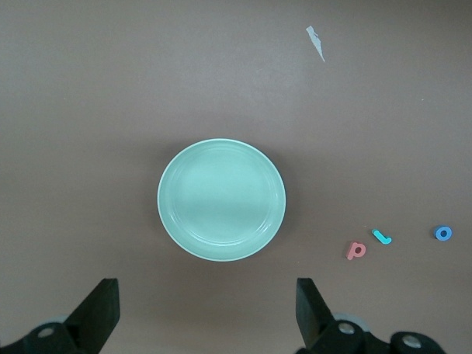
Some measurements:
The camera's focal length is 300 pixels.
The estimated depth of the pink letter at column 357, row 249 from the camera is 50 cm.
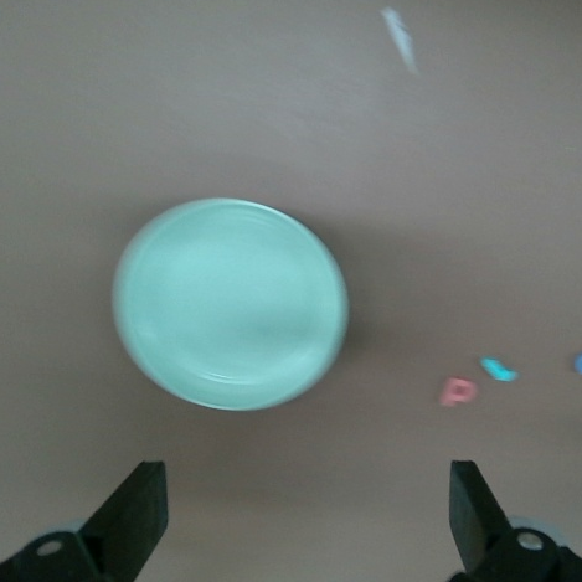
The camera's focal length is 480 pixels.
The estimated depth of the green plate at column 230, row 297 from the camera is 45 cm.
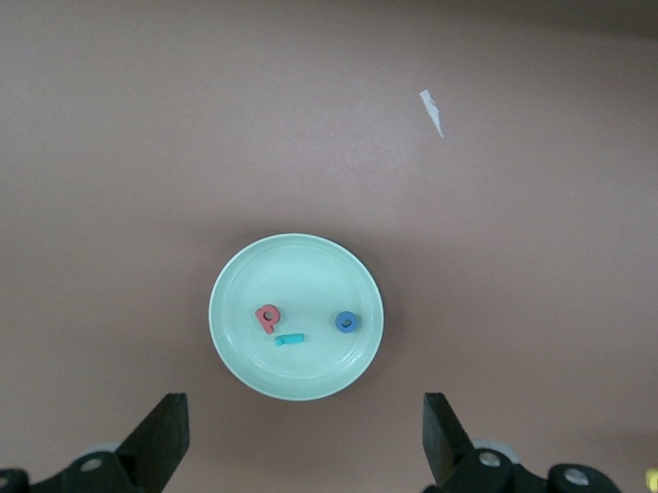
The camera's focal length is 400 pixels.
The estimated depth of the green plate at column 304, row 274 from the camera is 46 cm.
